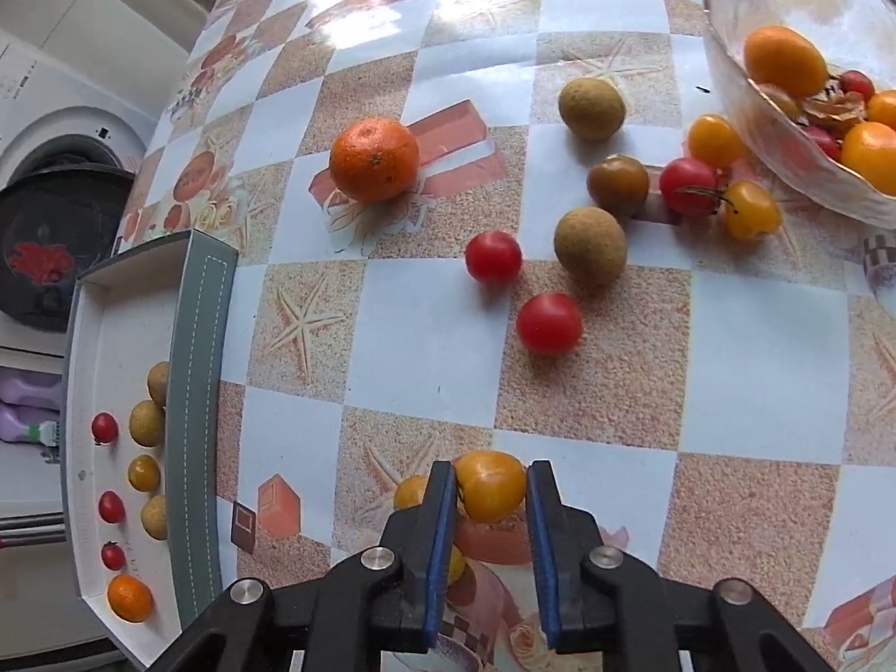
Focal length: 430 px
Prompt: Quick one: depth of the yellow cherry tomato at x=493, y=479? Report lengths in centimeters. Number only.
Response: 11.7

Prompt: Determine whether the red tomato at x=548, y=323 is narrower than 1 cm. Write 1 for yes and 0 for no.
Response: 0

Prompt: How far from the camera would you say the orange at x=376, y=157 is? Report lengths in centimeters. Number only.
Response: 15.2

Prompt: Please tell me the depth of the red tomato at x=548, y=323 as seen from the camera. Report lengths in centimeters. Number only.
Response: 13.7

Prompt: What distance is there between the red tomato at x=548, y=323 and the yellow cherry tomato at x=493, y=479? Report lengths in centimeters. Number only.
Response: 5.2

